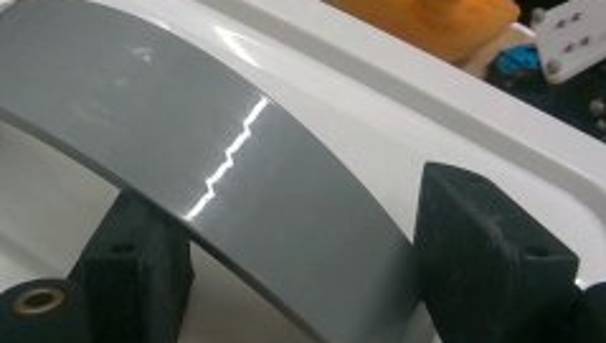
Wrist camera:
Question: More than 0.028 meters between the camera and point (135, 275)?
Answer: yes

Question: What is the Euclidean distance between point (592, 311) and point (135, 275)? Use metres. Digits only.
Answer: 0.057

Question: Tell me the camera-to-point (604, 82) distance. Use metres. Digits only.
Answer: 0.276

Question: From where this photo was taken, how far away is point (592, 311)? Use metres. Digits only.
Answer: 0.071

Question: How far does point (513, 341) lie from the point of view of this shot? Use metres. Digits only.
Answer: 0.079

